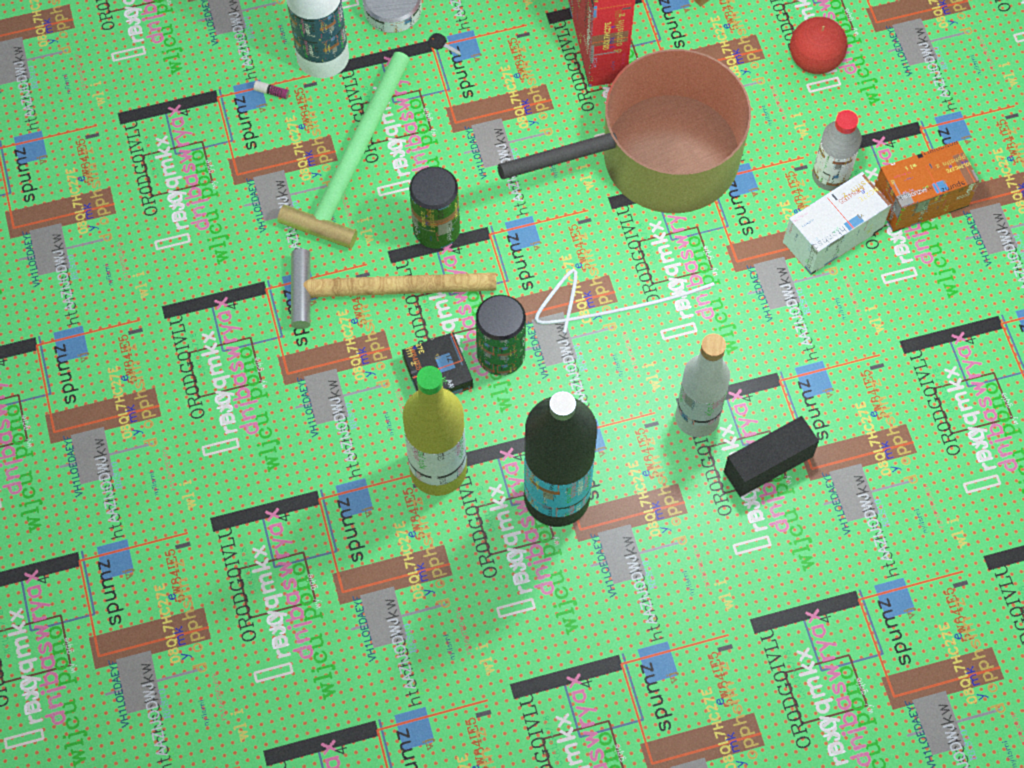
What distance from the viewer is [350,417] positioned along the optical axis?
2.64m

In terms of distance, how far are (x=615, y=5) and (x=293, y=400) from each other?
0.69 meters

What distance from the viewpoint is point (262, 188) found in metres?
2.78

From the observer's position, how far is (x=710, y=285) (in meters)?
2.71

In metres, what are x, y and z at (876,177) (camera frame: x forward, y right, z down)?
(2.785, 0.515, -0.292)

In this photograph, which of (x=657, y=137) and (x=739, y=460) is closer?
(x=739, y=460)

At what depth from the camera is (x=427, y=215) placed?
2649 mm

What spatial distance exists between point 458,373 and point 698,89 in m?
0.56

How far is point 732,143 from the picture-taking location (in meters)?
2.80

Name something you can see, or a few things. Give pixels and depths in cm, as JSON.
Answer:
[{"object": "battery", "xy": [271, 90], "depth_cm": 282.7}, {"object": "box", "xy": [442, 358], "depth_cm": 264.1}]

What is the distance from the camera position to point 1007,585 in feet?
8.35

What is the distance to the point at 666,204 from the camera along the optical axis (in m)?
2.74

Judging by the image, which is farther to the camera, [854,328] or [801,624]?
[854,328]

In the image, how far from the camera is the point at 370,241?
9.003ft

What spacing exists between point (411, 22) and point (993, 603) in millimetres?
1164

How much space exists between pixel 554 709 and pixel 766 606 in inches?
12.01

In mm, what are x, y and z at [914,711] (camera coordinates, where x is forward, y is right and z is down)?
(2479, 506, 412)
